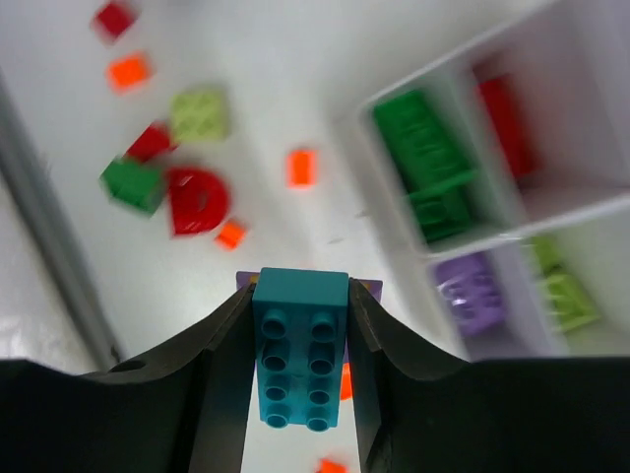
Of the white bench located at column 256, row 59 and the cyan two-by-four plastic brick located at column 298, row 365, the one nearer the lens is the cyan two-by-four plastic brick.
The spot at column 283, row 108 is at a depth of 0.27 m.
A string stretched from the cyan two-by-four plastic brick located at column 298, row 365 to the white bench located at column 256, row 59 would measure 0.21 m.
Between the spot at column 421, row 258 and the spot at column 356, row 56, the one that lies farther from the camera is the spot at column 356, row 56.
